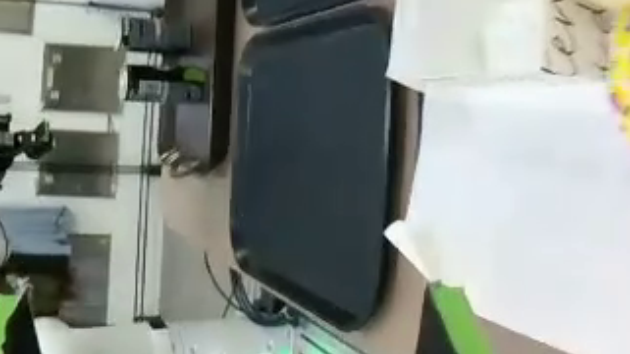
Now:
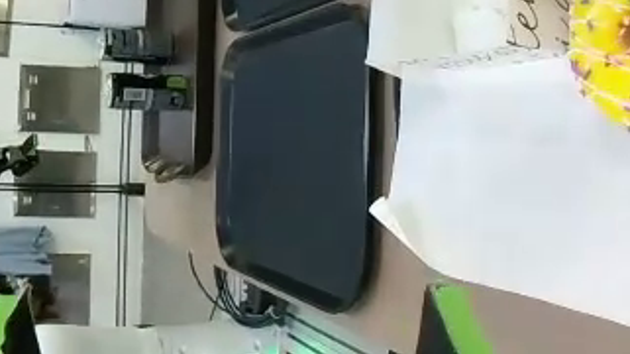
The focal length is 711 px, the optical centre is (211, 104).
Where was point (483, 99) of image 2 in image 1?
[512, 122]
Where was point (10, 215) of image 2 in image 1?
[32, 194]
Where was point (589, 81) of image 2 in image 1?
[629, 118]
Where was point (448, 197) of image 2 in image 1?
[470, 226]
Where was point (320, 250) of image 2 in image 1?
[335, 264]
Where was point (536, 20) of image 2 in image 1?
[574, 44]
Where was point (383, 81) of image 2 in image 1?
[405, 95]
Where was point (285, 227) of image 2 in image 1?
[300, 235]
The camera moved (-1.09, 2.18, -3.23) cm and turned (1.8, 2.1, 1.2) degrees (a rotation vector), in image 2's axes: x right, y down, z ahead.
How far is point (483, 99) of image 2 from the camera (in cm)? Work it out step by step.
Match in image 1: (512, 122)
Lens distortion: too large to triangulate
Depth by eye ~ 41.6 cm
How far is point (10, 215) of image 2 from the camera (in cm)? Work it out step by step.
Match in image 1: (32, 194)
Lens distortion: too large to triangulate
Depth by eye ~ 422.8 cm
